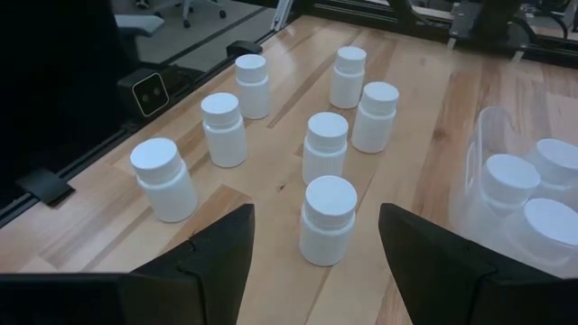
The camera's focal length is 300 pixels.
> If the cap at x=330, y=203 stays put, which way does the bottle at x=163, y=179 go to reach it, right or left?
right
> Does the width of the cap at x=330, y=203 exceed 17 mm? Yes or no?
yes
